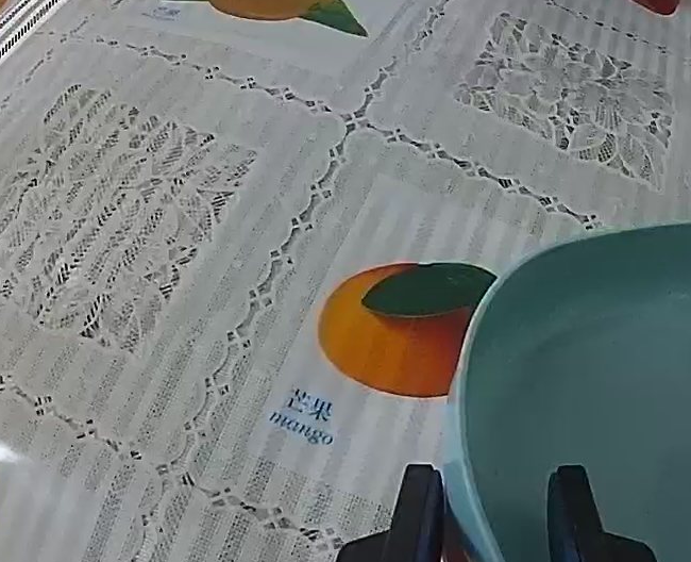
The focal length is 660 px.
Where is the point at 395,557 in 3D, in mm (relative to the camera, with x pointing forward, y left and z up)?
(88, -6, -39)

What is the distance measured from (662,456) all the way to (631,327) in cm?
3.4

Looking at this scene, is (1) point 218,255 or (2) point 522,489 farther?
(1) point 218,255

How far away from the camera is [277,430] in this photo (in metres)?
0.161

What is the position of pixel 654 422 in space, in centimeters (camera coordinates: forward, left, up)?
(14.4, -7.5, -3.5)

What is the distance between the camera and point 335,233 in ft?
0.628

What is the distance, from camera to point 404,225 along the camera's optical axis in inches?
7.66

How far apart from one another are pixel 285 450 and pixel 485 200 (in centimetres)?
9.9

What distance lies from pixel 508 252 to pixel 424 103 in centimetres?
6.5

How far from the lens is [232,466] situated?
0.156 meters

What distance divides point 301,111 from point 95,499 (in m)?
0.136

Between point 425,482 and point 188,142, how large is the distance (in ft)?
0.470

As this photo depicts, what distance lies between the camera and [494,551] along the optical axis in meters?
0.097

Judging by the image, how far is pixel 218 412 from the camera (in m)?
0.163

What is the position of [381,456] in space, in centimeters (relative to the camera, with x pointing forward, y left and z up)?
(15.9, -0.8, -4.3)

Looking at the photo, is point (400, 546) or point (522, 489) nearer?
point (400, 546)

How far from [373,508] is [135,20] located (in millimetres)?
203

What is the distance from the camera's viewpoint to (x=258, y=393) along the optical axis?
166mm

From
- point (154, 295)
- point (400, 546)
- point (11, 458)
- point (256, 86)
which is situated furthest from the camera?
point (256, 86)

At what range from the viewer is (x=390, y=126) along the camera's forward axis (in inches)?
8.44

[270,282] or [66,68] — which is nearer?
[270,282]

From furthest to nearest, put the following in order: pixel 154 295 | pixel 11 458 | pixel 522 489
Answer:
pixel 154 295, pixel 11 458, pixel 522 489

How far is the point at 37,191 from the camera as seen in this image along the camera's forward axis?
7.70 inches
